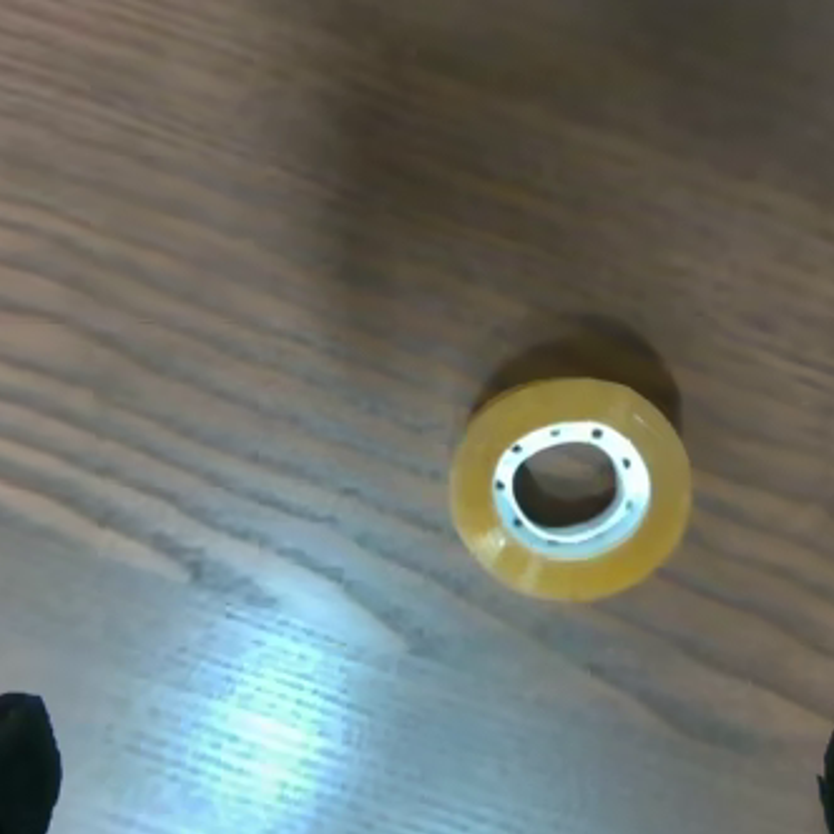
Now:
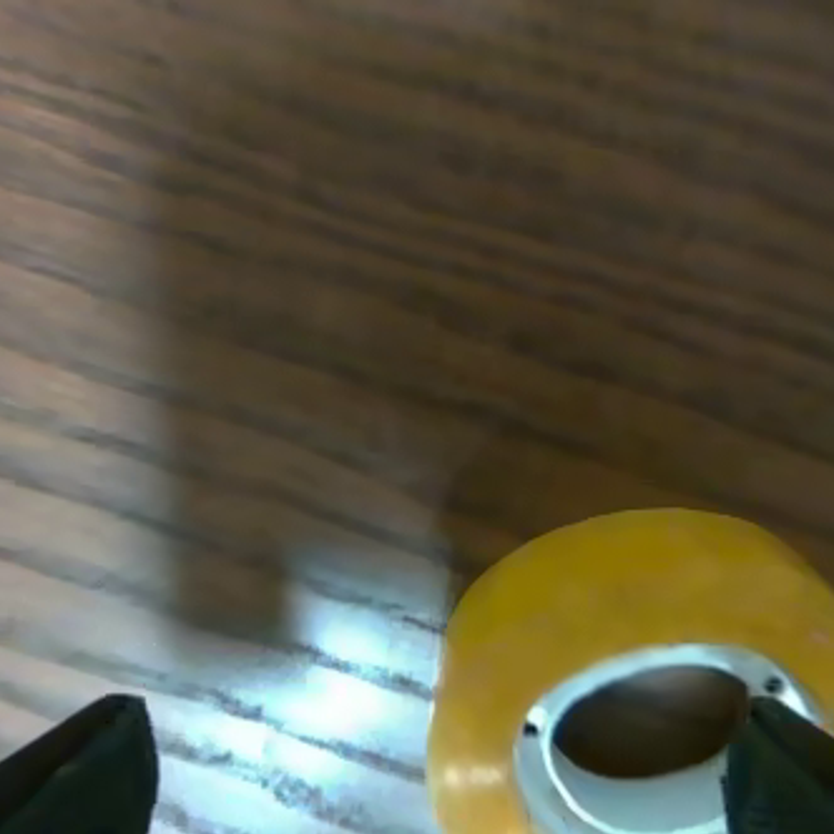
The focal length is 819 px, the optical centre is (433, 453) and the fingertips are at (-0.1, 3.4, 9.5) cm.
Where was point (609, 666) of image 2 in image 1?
[542, 436]
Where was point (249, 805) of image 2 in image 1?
[341, 547]
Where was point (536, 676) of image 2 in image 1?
[505, 437]
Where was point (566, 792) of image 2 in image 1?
[518, 511]
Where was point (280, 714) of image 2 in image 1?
[366, 492]
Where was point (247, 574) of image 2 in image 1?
[353, 409]
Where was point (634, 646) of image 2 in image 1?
[550, 421]
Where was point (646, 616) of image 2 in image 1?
[556, 407]
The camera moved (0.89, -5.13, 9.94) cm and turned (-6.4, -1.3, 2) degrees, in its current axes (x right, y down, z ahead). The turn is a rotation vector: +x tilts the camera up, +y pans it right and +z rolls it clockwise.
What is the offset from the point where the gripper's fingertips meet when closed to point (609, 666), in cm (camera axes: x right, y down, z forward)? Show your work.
Match in image 1: (542, 436)
Lens distortion: small
Corrected for the turn = (542, 436) rotated by (6.4, 1.3, -2) degrees = (560, 339)
Disparity in y = 339 - 666 = -327 px
Pixels from centre = 339 - 453 = -114 px
Depth = (focal length * move down - pixels from centre * move ahead) / disparity = (819 * (-5.13) - (-114) * 9.94) / (-327) = (-4201.47 - (-1133.16)) / (-327) = -3068.31 / (-327) = 9.4 cm
Right of the camera = (x - centre x) * depth / focal length = (609 - 433) * 9.4 / 819 = 2.0 cm
Down from the camera = (y - centre y) * depth / focal length = (666 - 453) * 9.4 / 819 = 2.4 cm
From the fingertips = (right, down, depth) - fingertips = (2.0, 2.4, 9.4) - (-0.1, 3.4, 9.5) = (2.1, -1.0, -0.1) cm
If I closed now, would that point be between the fingertips? maybe
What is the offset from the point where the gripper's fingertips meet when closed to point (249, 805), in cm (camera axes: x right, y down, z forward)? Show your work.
Match in image 1: (341, 547)
Lens distortion: small
Corrected for the turn = (341, 547) rotated by (6.4, 1.3, -2) degrees = (362, 458)
Disparity in y = 458 - 805 = -347 px
Pixels from centre = 458 - 453 = 5 px
Depth = (focal length * move down - pixels from centre * move ahead) / disparity = (819 * (-5.13) - 5 * 9.94) / (-347) = (-4201.47 - 49.7) / (-347) = -4251.17 / (-347) = 12.3 cm
Right of the camera = (x - centre x) * depth / focal length = (249 - 433) * 12.3 / 819 = -2.8 cm
Down from the camera = (y - centre y) * depth / focal length = (805 - 453) * 12.3 / 819 = 5.3 cm
From the fingertips = (right, down, depth) - fingertips = (-2.8, 5.3, 12.3) - (-0.1, 3.4, 9.5) = (-2.7, 1.9, 2.8) cm
If I closed now, would that point be between the fingertips? no
